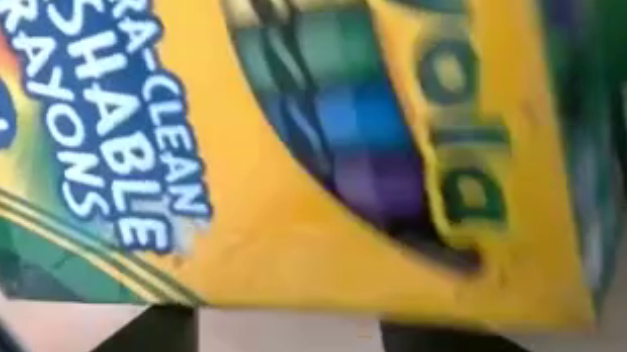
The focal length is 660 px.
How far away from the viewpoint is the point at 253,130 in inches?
2.78

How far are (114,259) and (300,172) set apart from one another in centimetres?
3.1

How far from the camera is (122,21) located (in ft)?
0.230

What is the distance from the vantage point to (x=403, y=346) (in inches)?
3.86

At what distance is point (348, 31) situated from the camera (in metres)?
0.063

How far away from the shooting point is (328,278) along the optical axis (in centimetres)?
7.6

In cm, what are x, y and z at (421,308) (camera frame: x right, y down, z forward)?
(1.2, 1.5, 7.3)

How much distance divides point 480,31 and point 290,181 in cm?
2.5

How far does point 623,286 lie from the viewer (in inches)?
3.40

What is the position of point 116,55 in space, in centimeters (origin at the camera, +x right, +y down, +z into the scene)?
(-2.2, -1.4, 7.2)

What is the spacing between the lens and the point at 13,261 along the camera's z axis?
90mm

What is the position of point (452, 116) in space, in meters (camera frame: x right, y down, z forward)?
(0.013, -0.006, 0.064)

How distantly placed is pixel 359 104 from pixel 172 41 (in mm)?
21

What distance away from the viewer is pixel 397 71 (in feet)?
0.209

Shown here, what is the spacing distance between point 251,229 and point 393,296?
18 millimetres

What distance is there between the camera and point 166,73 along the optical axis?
71mm
